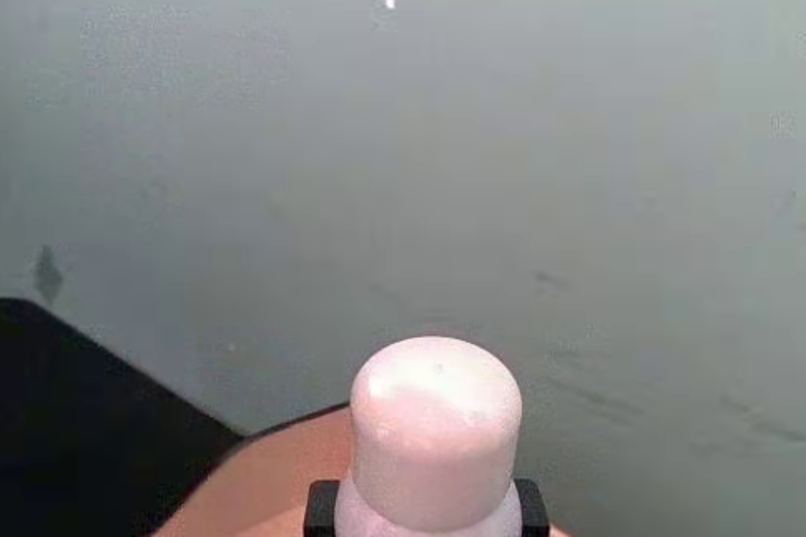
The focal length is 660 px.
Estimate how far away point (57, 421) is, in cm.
57.1
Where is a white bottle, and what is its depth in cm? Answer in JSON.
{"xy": [427, 517], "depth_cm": 12.4}
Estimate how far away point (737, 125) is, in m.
0.290
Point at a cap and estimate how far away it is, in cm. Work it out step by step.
Position in the image: (436, 404)
Opposite edges: (436, 338), (436, 529)
Span in the image = 529 - 338 = 191 px
Real span ~ 3.8 cm
Depth = focal length * real span / span in the image = 660 * 3.8 / 191 = 13.1 cm
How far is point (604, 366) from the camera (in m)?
0.357
